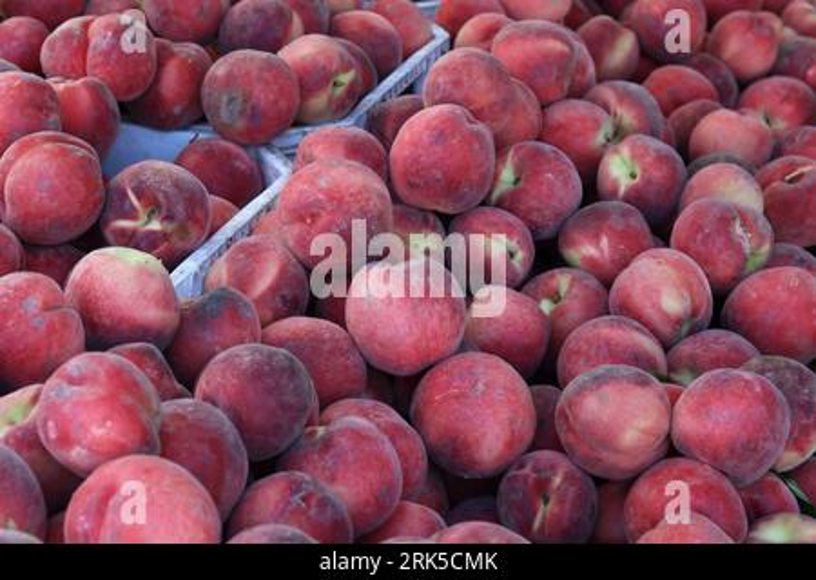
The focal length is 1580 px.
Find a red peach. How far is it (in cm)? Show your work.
Position in the image: (151, 510)
Endpoints: (69, 504), (216, 508)
Size in the image = √((216 − 69)² + (508 − 504)²) = 147 px
Real size ≈ 7.3 cm
Distance from the camera = focal length × real size ÷ size in the image = 1580 × 7.3 ÷ 147 = 78.5 cm
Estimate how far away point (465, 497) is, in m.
1.03
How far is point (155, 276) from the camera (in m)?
0.99
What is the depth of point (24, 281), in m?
0.96
